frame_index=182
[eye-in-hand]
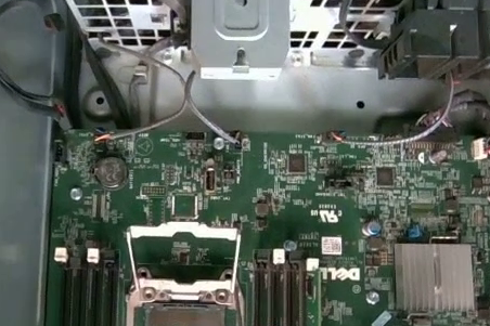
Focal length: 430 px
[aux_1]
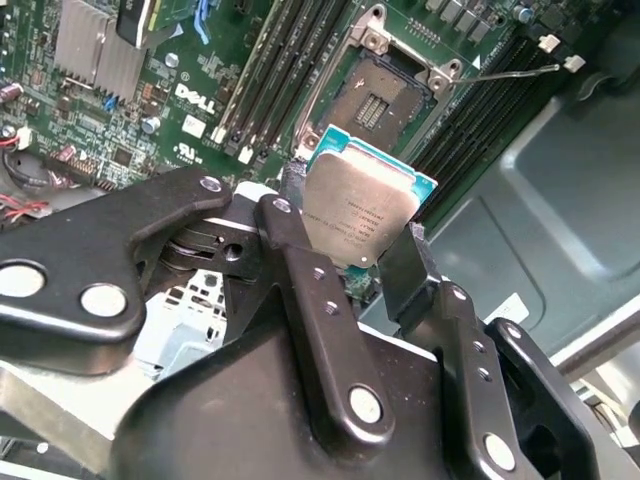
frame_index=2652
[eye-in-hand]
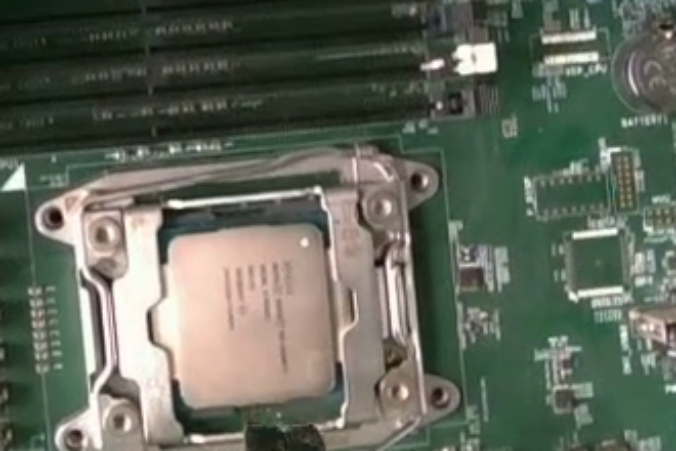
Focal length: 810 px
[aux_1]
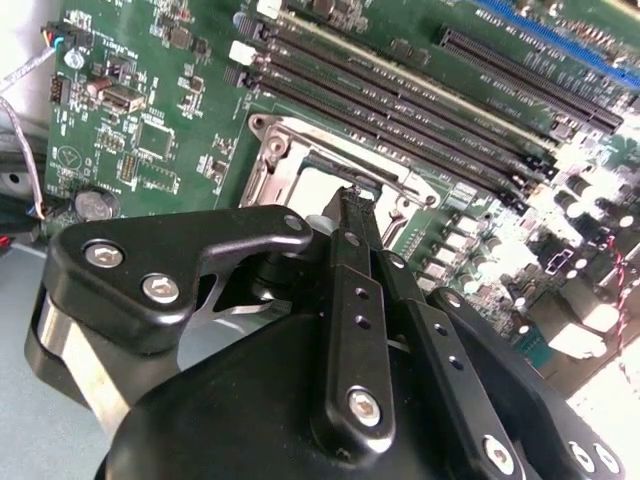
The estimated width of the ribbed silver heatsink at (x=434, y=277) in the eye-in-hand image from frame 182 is 46 millimetres.
